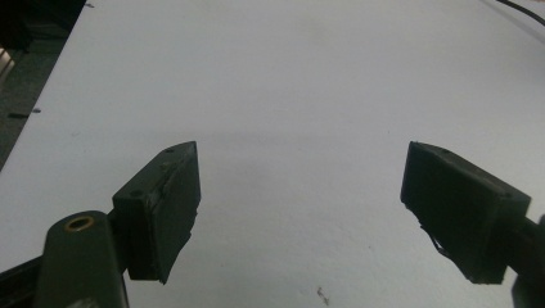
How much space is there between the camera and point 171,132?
0.610 ft

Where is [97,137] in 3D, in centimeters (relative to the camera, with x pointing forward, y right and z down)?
(17.5, -11.1, -1.0)

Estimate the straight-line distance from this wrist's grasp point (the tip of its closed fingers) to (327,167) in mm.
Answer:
79

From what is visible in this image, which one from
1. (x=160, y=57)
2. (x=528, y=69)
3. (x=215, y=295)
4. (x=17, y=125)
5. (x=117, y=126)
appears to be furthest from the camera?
(x=17, y=125)

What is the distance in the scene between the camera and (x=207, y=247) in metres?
0.14

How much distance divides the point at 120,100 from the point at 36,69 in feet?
4.06

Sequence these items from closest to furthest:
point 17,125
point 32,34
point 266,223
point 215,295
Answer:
point 215,295 → point 266,223 → point 17,125 → point 32,34

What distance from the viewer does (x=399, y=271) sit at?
151mm

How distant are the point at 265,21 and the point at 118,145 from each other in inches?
7.84

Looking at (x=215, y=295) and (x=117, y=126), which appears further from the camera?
(x=117, y=126)

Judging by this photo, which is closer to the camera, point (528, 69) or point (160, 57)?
point (160, 57)

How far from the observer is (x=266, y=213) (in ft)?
0.53

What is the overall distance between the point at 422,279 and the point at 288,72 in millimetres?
180

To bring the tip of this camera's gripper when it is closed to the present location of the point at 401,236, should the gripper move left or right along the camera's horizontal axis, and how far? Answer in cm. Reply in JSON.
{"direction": "right", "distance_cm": 6.6}

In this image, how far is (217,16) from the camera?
0.28 metres

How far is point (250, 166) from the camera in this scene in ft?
0.58

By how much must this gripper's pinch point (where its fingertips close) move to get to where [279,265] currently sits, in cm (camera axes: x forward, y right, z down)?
(3.2, -0.6, 5.5)

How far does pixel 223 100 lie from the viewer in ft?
0.69

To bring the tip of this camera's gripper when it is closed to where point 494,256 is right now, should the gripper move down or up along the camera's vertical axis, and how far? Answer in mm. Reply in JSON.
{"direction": "down", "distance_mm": 24}

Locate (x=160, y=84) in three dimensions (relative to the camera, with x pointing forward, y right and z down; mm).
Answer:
(212, -86, -54)

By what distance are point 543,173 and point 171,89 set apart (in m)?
0.28

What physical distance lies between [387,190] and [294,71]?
0.422 feet

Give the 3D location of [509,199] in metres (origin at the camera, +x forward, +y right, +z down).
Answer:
(0.066, 0.057, 0.011)

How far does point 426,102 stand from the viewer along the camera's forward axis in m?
0.24

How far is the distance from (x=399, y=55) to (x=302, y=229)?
0.716 ft

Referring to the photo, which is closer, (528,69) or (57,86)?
(57,86)

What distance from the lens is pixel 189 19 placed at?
0.27 meters
